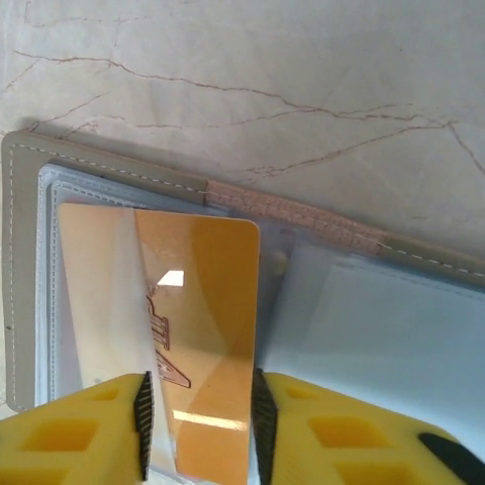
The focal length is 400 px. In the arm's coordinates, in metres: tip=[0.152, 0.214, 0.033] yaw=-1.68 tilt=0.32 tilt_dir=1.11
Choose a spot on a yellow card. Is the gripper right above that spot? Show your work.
Yellow card: at (204, 303)
Where the gripper would land: (216, 359)
Error right in the picture ≈ -0.003 m
Error up in the picture ≈ 0.017 m
Picture right, in the arm's axes = (cos(yaw), sin(yaw)) = (cos(-1.68), sin(-1.68)) = (-0.109, -0.994)
Picture up, in the arm's axes = (-sin(yaw), cos(yaw)) = (0.994, -0.109)
Move = error right * picture right + error up * picture up = -0.003 * (-0.109, -0.994) + 0.017 * (0.994, -0.109) = (0.017, 0.001) m
New position = tip + move = (0.152, 0.214) + (0.017, 0.001) = (0.169, 0.215) m
Length of the move = sqrt(0.017^2 + 0.001^2) = 0.017 m
Lined up (within 0.02 m)? 0.017 < 0.02, so yes
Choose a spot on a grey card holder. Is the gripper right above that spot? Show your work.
Grey card holder: at (23, 264)
Where the gripper would land: (216, 359)
Error right in the picture ≈ -0.068 m
Error up in the picture ≈ 0.016 m
Picture right, in the arm's axes = (cos(yaw), sin(yaw)) = (cos(-1.68), sin(-1.68)) = (-0.109, -0.994)
Picture up, in the arm's axes = (-sin(yaw), cos(yaw)) = (0.994, -0.109)
Move = error right * picture right + error up * picture up = -0.068 * (-0.109, -0.994) + 0.016 * (0.994, -0.109) = (0.023, 0.066) m
New position = tip + move = (0.152, 0.214) + (0.023, 0.066) = (0.175, 0.280) m
Length of the move = sqrt(0.023^2 + 0.066^2) = 0.070 m
Lined up (within 0.02 m)? 0.070 >= 0.02, so no
